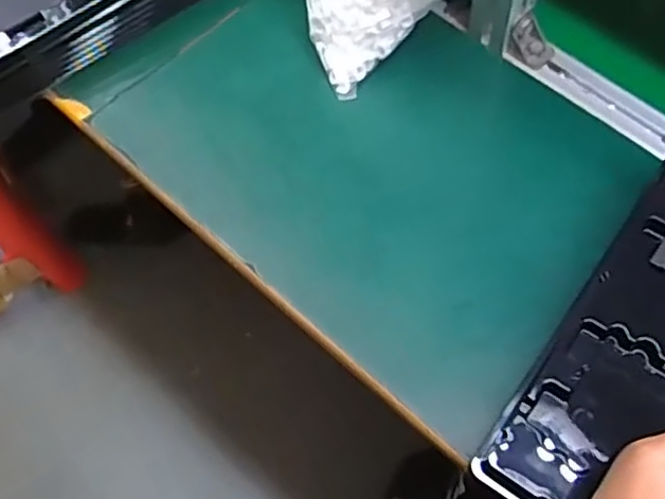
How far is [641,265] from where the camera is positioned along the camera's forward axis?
42.9cm

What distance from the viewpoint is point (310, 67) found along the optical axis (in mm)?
593

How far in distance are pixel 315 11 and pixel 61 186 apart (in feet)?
3.52

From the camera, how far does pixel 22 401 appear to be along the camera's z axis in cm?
128.5

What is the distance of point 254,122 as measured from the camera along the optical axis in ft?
1.91

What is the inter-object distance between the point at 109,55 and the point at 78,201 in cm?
93.2

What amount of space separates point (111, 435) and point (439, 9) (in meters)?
1.05

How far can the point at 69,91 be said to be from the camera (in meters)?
0.60

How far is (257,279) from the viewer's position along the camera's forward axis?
0.51 meters

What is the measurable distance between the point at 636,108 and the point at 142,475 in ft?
3.69

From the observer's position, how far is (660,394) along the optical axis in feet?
1.32

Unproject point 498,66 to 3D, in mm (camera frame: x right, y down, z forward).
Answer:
(148, -161, 608)

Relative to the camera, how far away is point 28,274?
121.4 centimetres

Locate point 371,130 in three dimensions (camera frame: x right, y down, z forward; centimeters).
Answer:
(3.4, -10.0, 58.6)

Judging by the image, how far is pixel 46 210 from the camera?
1.50 meters

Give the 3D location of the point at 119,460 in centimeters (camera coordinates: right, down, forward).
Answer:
(-41.7, 41.6, 131.2)
